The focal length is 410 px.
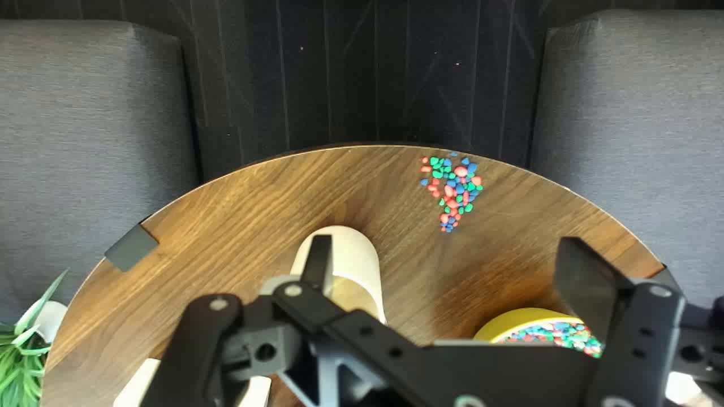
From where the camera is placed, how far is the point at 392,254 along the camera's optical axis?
0.403 m

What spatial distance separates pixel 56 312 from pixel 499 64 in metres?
1.448

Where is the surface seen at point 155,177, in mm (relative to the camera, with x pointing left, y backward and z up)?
(546, -1083, 72)

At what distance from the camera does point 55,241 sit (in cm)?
106.0

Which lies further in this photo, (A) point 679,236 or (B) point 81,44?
(A) point 679,236

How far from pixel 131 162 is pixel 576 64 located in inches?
44.01

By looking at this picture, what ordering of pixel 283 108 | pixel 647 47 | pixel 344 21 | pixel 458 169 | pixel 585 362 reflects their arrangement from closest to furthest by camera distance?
pixel 585 362 → pixel 458 169 → pixel 647 47 → pixel 344 21 → pixel 283 108

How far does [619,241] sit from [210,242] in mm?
391

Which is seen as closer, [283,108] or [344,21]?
[344,21]

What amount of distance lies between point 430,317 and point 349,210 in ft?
0.467

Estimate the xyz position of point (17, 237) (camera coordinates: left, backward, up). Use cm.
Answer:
(88.1, -105.4, -8.2)

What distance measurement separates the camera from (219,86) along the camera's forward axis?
4.390 ft

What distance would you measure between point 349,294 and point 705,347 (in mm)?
218

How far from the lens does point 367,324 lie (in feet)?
0.304

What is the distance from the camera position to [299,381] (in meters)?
0.111

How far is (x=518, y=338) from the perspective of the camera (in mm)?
394

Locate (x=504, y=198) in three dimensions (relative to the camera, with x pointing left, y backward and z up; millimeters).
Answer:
(-129, -384, 7)

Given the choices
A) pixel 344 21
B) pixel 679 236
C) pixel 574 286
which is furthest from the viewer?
pixel 344 21

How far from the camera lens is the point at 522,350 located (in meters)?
0.095

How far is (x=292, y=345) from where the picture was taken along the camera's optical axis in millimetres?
116

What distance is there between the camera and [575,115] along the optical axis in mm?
1023

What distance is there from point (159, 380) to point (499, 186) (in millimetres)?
344

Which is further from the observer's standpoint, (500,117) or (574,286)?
(500,117)
